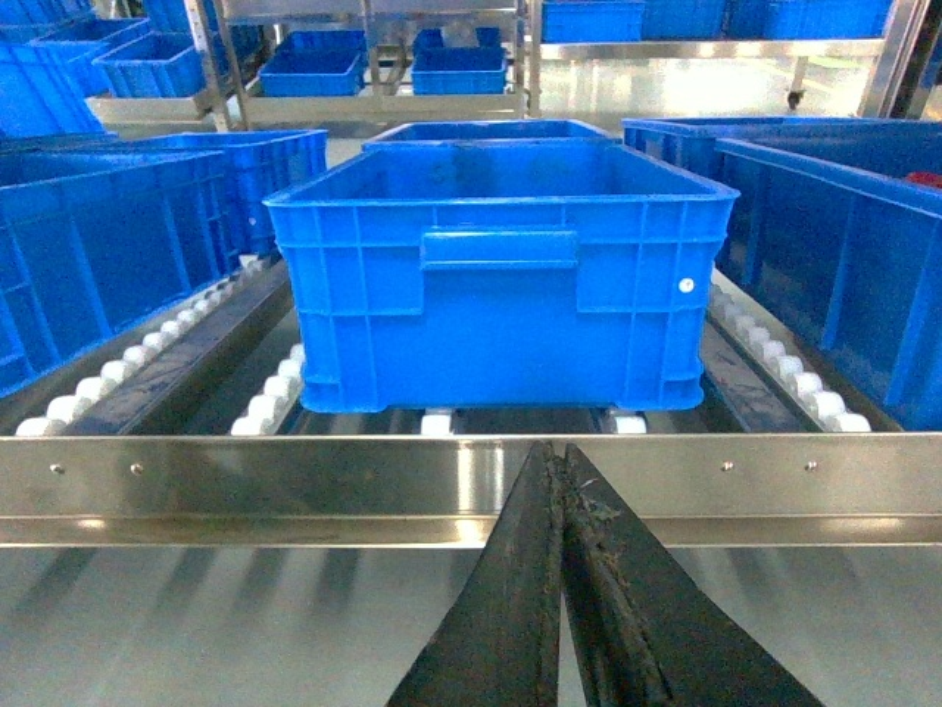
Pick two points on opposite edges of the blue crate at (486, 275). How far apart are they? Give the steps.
Actual size ~ 28.9 cm
Edge pixels: (292, 277), (710, 273)
Apparent size = sqrt((710 - 292)**2 + (277 - 273)**2) = 418 px
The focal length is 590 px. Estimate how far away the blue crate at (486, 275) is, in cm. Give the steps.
Depth = focal length * actual size / apparent size = 590 * 28.9 / 418 = 40.8 cm
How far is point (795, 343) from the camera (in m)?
0.61
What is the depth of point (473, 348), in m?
0.42
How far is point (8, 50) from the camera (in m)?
1.03
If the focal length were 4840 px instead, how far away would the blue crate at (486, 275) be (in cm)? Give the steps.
Depth = focal length * actual size / apparent size = 4840 * 28.9 / 418 = 334.6 cm
